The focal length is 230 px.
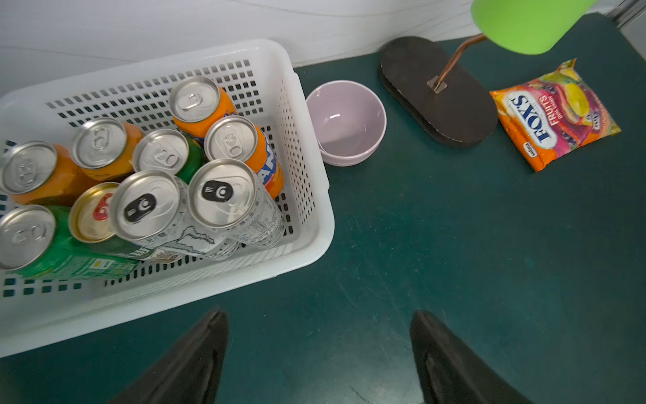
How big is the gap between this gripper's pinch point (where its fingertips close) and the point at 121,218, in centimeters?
17.7

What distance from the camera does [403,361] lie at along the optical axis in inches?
10.62

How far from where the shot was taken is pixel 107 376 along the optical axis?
268 mm

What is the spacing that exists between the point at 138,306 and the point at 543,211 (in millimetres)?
500

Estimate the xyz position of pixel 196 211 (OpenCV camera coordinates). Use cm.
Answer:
(-9.7, 1.2, 17.8)

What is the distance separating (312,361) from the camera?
270 mm

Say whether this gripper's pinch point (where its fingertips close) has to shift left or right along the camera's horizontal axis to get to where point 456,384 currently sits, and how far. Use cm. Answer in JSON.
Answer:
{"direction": "right", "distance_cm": 3.9}

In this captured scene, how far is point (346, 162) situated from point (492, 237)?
229 mm

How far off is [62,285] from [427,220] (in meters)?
0.466

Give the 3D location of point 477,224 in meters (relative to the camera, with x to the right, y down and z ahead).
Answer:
(0.223, 0.039, 0.320)

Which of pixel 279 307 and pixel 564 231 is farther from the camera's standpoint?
pixel 564 231

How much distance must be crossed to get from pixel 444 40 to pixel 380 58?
0.432ft

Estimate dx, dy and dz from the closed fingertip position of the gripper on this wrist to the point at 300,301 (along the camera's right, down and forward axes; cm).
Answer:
(-2.4, 7.7, 19.5)

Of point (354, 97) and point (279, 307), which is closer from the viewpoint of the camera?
point (279, 307)

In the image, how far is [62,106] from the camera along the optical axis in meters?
0.280

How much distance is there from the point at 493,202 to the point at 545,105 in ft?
0.519

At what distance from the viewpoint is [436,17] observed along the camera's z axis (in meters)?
0.391

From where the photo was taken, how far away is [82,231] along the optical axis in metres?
0.204

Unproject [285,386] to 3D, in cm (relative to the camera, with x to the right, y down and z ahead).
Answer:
(-3.9, 20.8, 26.3)

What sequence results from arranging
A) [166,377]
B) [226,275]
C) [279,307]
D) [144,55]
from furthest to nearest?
[144,55] > [279,307] > [226,275] > [166,377]

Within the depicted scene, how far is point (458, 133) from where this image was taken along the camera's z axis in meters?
0.338

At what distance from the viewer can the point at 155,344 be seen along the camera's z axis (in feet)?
0.907

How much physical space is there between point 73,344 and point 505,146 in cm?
64.7

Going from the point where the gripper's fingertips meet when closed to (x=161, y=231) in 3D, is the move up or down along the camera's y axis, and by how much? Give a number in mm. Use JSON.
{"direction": "up", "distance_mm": 25}

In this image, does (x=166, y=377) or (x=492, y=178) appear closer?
(x=166, y=377)

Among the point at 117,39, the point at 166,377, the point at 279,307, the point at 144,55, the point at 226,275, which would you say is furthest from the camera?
the point at 144,55

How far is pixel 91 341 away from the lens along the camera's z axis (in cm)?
27.9
